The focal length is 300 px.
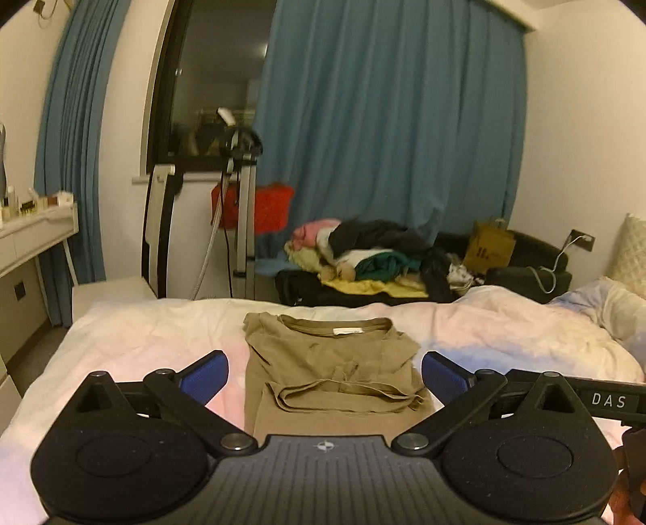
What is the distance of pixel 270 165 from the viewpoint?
146.5cm

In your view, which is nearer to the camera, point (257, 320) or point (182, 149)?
point (257, 320)

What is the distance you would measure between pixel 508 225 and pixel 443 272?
0.997 metres

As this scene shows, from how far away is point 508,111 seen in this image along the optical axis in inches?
59.92

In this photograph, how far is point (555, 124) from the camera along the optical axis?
4.286ft

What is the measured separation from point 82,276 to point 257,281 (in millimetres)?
1170

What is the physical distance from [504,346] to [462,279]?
857mm

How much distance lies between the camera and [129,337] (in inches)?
17.51

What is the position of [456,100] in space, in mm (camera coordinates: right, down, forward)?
(775, -1049, 1440)

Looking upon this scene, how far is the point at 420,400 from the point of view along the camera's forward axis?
0.417m

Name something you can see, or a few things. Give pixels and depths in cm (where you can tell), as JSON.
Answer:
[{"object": "folded tan shirt", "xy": [330, 376]}, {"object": "duvet", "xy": [504, 336], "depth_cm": 62.1}]

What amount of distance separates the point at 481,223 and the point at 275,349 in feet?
5.414

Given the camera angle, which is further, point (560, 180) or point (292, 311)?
point (560, 180)

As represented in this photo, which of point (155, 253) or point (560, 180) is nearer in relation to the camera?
point (155, 253)

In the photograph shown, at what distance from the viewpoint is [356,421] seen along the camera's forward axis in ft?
1.226

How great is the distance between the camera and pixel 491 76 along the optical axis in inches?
55.80

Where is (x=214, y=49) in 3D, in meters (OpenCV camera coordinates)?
(-0.670, -1.369, 1.332)

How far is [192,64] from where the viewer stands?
4.410 feet
